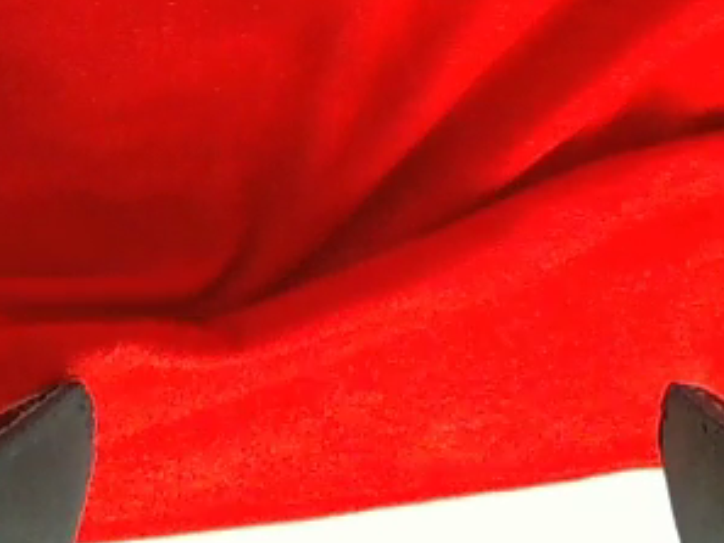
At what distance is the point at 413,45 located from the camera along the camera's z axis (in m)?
0.157

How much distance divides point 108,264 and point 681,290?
0.117 meters

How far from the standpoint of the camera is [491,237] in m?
0.175

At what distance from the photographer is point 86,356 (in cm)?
15.4

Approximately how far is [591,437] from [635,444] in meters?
0.017

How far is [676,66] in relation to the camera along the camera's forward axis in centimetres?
18.0

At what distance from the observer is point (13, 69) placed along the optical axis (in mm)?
136

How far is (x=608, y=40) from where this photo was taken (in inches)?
6.64

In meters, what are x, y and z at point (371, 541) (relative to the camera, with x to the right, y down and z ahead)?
(0.002, 0.066, 0.232)

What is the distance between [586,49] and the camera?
16.9 centimetres

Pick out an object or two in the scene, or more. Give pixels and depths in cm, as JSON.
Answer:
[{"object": "red cloth", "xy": [381, 59], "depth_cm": 15.5}]

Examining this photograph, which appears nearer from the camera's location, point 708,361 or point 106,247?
point 106,247

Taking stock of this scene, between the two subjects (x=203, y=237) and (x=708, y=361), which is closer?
(x=203, y=237)

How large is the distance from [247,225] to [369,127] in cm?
2.6

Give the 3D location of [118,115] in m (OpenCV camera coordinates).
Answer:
(-0.036, -0.023, 0.145)

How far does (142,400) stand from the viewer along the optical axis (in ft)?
0.538

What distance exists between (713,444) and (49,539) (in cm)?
8.9
